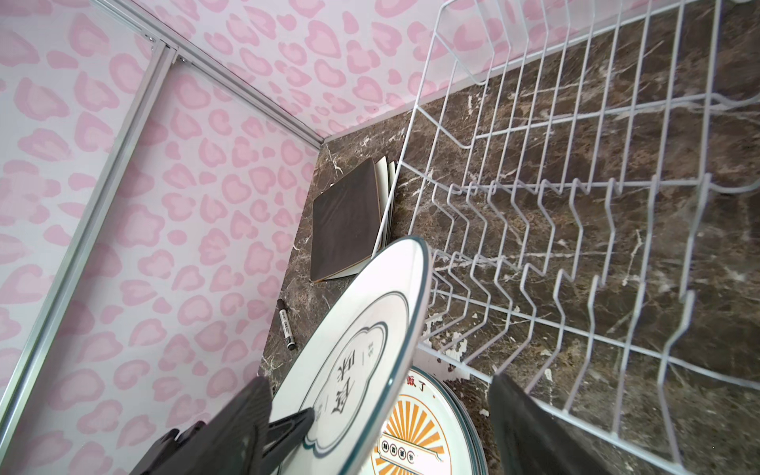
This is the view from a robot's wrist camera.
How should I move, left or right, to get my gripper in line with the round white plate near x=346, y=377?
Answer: left
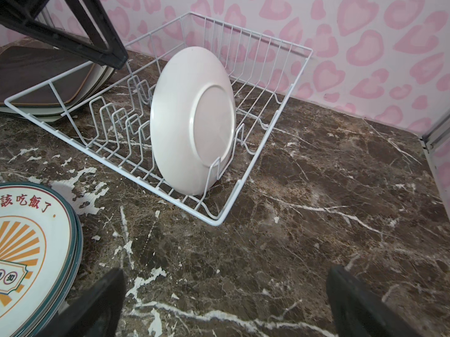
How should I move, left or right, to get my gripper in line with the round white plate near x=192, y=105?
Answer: left
